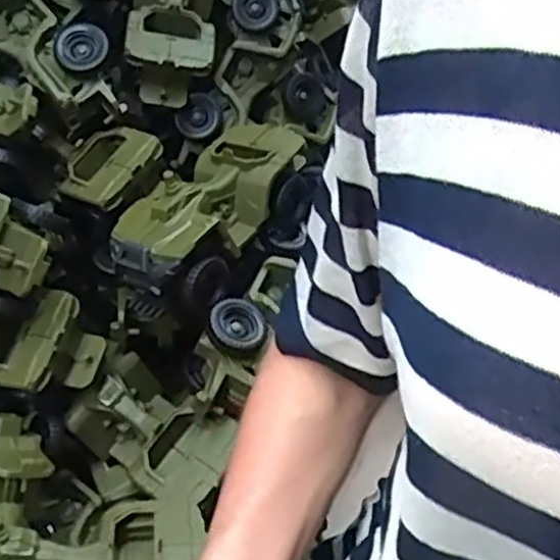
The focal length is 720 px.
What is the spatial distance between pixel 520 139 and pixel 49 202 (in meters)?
0.494

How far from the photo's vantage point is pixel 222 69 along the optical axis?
2.159 ft

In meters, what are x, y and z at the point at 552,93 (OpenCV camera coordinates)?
(0.078, -0.053, 0.208)

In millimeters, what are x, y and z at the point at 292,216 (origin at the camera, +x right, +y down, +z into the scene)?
(10, -53, 601)

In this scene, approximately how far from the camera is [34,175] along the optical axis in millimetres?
598

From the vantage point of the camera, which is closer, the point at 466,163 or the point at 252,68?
the point at 466,163

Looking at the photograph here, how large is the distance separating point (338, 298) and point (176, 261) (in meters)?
0.158

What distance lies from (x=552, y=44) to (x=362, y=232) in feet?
0.454

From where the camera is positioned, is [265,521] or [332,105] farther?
[332,105]

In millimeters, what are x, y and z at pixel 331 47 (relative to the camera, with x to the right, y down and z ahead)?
(55, -253, 777)

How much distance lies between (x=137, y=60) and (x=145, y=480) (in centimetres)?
34.5

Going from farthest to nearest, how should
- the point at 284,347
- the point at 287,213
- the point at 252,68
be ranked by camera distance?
the point at 252,68 → the point at 287,213 → the point at 284,347

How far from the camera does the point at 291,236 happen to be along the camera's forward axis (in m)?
0.609

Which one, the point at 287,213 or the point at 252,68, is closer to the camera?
the point at 287,213

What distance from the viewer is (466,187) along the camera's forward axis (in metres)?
0.233

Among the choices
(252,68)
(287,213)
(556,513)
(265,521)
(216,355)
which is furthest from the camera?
(252,68)

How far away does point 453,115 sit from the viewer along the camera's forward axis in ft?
0.776

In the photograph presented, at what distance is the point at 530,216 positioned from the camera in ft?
0.699

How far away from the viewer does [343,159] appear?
1.038 feet

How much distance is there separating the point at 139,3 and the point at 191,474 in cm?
42.9

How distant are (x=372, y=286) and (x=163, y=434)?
257 mm

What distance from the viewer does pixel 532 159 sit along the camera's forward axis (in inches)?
8.42

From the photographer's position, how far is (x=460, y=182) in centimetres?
23.5
